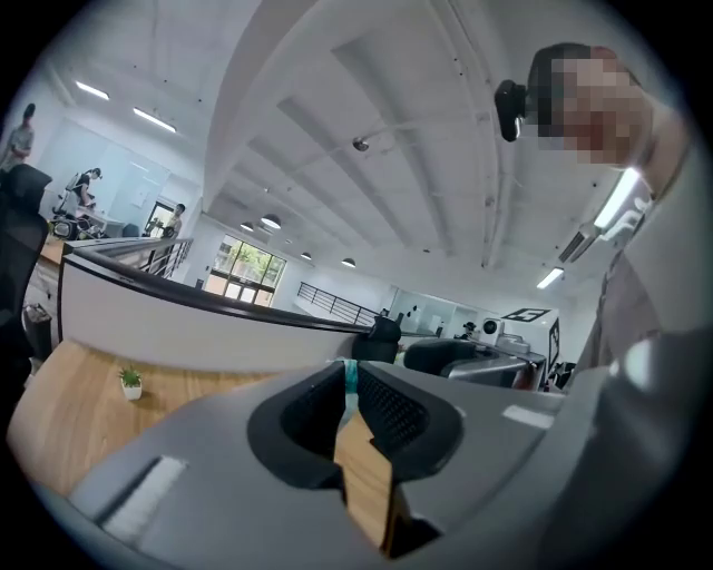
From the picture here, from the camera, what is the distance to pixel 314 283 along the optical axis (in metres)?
7.635

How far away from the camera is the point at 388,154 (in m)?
2.583

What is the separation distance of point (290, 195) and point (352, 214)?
2.133 m

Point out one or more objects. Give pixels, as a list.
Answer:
- pouch (350,376)

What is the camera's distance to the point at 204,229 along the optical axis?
5.386 metres

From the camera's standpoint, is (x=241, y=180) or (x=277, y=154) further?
(x=241, y=180)

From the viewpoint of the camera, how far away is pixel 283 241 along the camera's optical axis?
7.062m

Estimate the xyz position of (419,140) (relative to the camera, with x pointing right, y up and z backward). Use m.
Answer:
(1.040, 2.173, -2.024)

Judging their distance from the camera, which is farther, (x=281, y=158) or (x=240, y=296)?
(x=240, y=296)

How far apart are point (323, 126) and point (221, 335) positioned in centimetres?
353.2

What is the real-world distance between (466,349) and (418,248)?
20.880ft

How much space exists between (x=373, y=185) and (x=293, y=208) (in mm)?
3073

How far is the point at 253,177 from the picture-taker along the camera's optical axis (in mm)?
4255

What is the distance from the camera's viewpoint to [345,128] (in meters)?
2.292

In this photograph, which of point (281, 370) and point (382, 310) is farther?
point (382, 310)

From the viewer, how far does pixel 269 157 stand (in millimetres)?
3280

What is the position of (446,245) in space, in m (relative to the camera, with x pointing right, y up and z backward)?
(2.860, 1.109, -4.636)

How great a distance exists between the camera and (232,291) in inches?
268.93
